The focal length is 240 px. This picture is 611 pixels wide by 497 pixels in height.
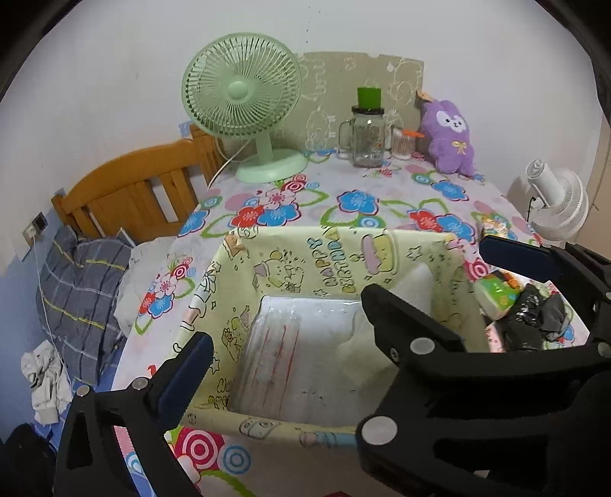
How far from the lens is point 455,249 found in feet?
0.531

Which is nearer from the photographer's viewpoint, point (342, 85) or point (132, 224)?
point (342, 85)

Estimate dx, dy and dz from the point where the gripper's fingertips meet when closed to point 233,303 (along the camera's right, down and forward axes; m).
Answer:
(-0.063, -0.004, 0.062)

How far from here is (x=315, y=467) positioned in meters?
0.141

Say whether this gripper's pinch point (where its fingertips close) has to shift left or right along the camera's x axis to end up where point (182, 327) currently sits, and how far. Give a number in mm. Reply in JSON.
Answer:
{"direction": "left", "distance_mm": 81}

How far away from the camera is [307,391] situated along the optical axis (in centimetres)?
18.5

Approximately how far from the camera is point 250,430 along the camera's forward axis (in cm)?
9.0

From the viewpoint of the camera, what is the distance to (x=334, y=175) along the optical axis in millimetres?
473

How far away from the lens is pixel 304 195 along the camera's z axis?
0.421 meters

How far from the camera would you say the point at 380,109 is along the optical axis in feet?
1.316

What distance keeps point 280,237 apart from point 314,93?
0.511m

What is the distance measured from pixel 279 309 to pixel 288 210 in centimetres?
20.2

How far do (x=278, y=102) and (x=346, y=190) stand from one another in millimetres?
209

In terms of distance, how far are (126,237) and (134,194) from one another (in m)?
0.190

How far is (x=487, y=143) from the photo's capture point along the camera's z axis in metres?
0.514

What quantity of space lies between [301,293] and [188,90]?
40.1cm

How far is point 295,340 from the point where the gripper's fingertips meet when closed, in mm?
97

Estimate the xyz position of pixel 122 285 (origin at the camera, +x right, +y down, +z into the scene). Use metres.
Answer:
(-0.582, 0.057, 0.569)

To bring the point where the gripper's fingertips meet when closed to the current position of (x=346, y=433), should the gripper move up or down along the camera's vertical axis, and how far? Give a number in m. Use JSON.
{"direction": "down", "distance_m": 0.042}

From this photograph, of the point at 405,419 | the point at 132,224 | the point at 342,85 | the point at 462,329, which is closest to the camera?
the point at 405,419

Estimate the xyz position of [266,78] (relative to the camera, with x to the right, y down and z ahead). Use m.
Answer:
(-0.068, -0.312, 0.292)

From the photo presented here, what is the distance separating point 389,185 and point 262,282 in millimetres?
333

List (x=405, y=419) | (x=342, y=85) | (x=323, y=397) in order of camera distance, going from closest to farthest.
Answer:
1. (x=405, y=419)
2. (x=323, y=397)
3. (x=342, y=85)

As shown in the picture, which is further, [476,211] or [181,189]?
[181,189]

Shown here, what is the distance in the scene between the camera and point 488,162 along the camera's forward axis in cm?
55.9

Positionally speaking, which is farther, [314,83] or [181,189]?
[181,189]

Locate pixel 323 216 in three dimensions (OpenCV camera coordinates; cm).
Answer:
(2.4, -8.0, 36.9)
